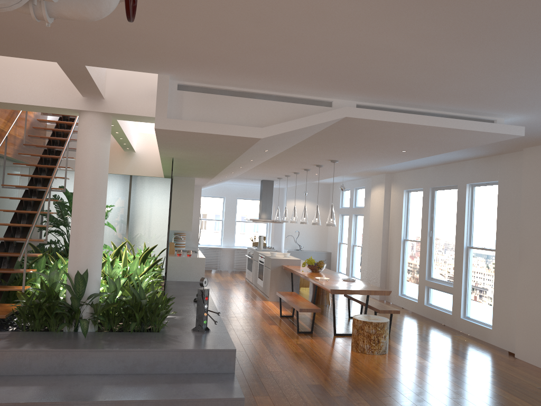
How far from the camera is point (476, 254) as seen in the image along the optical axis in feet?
23.7

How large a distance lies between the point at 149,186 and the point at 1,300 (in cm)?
427

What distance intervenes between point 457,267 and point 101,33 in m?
6.50

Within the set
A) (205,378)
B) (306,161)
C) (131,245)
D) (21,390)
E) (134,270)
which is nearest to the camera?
(21,390)

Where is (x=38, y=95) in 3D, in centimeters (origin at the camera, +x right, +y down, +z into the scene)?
(-228, -106, 462)

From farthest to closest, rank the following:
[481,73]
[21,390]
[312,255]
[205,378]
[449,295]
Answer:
[312,255]
[449,295]
[205,378]
[21,390]
[481,73]

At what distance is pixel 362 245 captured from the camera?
1136 centimetres

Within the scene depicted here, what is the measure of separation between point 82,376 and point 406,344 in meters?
4.20

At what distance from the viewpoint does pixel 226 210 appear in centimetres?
1381

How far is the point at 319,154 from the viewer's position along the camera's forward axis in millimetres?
6504

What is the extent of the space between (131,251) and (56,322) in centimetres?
443

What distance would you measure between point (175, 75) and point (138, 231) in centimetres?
573

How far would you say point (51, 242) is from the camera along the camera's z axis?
739cm

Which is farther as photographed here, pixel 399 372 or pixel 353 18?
pixel 399 372

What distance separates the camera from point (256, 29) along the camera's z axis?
2763 mm

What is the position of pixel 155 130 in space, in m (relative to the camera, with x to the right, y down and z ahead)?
(-0.94, -0.60, 3.84)

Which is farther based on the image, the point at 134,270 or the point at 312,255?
the point at 312,255

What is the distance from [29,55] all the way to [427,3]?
2.82m

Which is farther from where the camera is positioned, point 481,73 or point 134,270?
point 134,270

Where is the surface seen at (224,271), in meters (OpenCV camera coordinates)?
(-1.31, 1.97, 13.39)

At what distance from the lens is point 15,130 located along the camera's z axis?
6.94 m

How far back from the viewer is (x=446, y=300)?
7933 mm

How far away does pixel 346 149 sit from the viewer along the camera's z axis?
590cm
